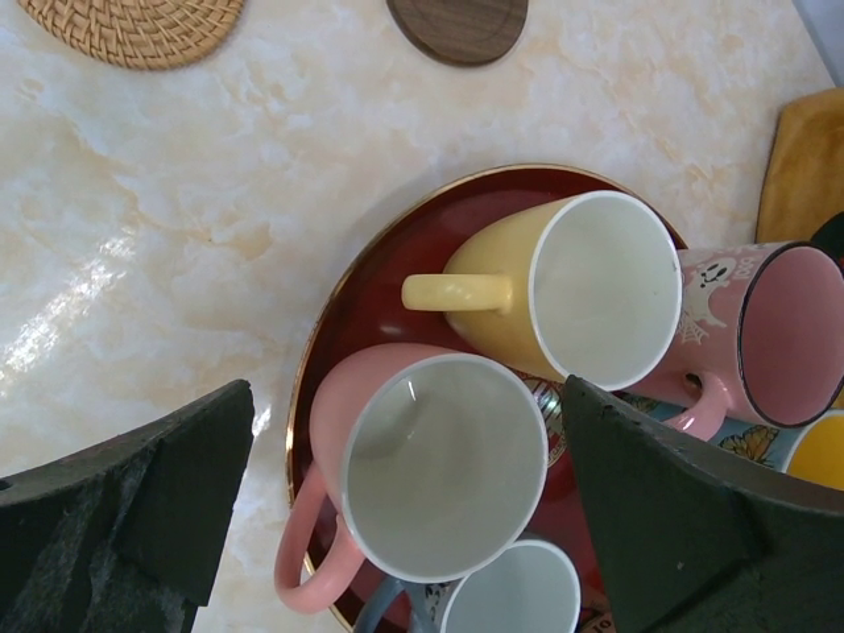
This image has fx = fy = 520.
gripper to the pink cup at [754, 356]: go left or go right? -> Right.
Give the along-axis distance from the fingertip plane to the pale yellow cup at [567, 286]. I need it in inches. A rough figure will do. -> Around 4 inches.
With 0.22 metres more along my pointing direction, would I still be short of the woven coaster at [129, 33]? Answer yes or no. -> No.
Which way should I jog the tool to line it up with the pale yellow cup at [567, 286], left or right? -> Right.
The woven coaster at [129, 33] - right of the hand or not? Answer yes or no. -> No.
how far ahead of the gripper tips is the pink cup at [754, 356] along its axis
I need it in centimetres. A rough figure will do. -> Around 8 centimetres.
